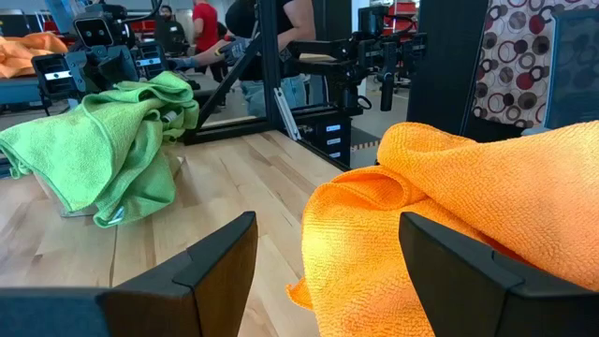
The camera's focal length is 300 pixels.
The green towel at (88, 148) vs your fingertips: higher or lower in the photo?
higher
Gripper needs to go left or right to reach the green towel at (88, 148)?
left
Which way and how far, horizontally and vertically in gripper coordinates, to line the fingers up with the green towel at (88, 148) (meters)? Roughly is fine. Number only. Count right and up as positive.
(-0.27, -0.04)
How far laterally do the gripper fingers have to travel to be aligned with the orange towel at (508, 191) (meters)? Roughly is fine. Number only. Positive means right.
0.09
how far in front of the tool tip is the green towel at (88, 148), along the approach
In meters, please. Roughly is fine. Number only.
0.26
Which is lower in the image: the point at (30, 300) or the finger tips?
the point at (30, 300)
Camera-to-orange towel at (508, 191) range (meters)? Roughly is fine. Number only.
0.15
